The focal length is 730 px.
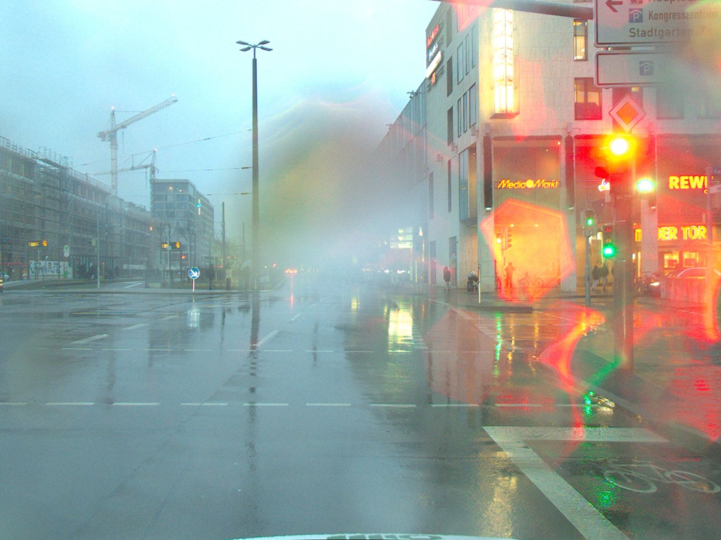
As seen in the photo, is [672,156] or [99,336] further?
[672,156]

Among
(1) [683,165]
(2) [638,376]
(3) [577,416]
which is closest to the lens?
(3) [577,416]

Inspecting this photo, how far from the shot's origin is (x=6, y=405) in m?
7.56

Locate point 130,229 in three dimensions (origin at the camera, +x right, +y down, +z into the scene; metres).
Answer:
(-12.17, -2.04, 38.16)

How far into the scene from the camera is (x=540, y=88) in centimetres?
1097

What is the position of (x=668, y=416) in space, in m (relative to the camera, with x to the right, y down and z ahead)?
(3.14, 1.42, 7.48)

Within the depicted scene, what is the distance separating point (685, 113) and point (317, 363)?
41.7m

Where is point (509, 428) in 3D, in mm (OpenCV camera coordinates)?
(1411, 1430, 6911)

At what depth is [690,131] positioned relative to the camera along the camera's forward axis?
45.7 metres

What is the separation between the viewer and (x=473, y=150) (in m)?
48.7

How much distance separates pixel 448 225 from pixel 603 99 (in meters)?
44.2

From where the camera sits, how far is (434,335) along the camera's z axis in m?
56.5

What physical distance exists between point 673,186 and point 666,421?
1668 inches

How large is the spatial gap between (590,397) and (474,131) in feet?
126

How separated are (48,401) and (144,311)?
31638 millimetres

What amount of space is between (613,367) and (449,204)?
145ft

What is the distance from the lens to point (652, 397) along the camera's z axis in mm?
8475

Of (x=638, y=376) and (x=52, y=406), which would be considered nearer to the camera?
(x=52, y=406)

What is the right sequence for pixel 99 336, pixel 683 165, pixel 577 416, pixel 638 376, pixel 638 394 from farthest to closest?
1. pixel 683 165
2. pixel 99 336
3. pixel 638 376
4. pixel 638 394
5. pixel 577 416

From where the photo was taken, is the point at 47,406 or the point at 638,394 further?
the point at 638,394

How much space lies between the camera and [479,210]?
4592cm

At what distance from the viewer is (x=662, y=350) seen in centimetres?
1288

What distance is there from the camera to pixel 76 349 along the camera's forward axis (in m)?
12.4
